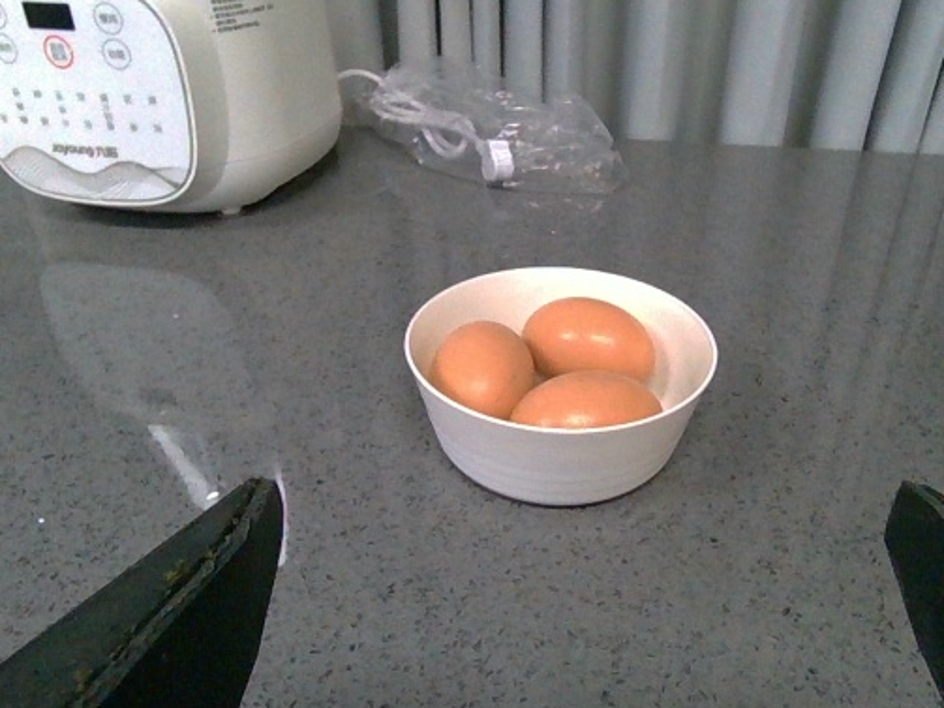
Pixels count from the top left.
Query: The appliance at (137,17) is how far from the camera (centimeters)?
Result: 40.4 centimeters
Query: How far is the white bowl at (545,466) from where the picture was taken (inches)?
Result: 9.8 inches
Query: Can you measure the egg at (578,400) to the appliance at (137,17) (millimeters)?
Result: 334 millimeters
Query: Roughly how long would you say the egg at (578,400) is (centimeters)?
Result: 4.8 centimeters
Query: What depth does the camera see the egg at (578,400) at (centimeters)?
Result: 25.4 centimeters
